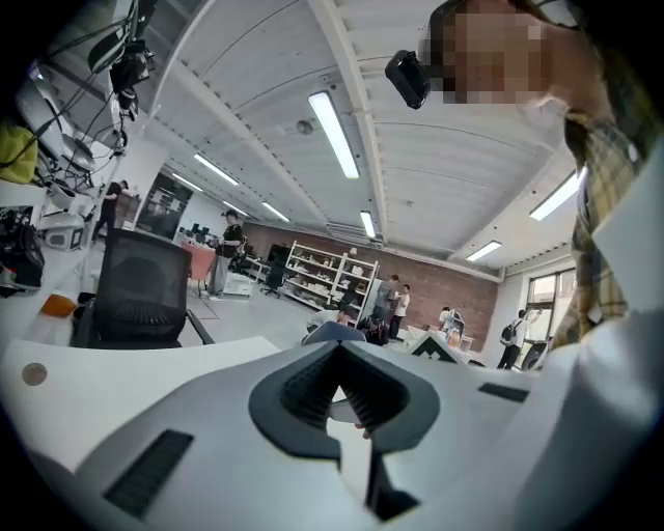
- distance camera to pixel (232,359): 39.5 centimeters.
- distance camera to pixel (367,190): 274.9 centimeters.
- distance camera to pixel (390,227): 388.9 centimeters.
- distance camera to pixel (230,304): 263.6 centimeters.
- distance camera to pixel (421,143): 142.2 centimeters.
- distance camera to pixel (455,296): 381.6 centimeters.
